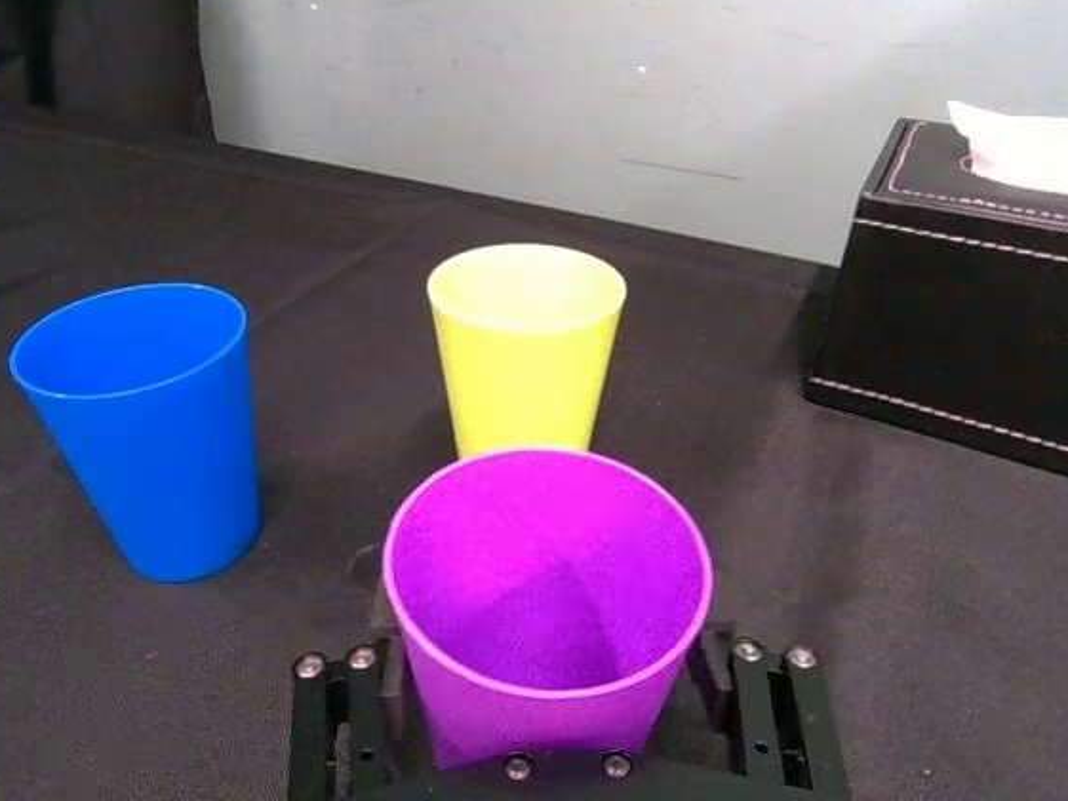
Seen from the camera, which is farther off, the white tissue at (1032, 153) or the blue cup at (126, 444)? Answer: The farther one is the white tissue.
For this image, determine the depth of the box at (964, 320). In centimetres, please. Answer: It's about 27.9 cm away.
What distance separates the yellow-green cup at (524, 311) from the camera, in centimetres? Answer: I'd estimate 27.8 cm.
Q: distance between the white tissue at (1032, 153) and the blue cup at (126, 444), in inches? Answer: The distance is about 13.3 in.
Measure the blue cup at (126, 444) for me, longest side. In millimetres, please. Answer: It's 94 mm long.
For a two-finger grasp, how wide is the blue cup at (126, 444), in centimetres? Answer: I'd say 5.6 cm.
